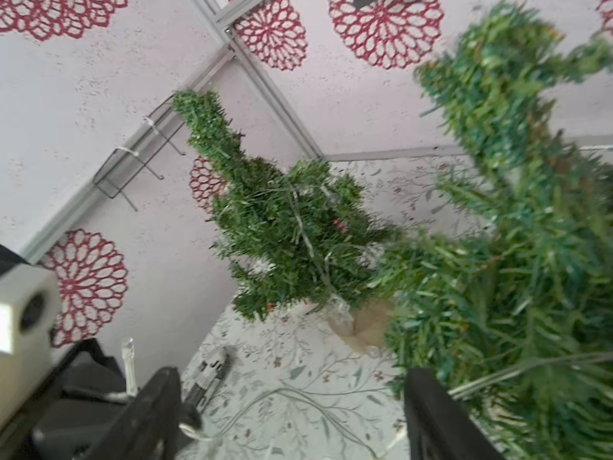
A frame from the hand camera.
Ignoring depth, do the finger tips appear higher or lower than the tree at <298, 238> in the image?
lower
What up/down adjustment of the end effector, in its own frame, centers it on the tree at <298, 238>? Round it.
5 inches down
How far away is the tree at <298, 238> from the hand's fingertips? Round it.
approx 12 inches
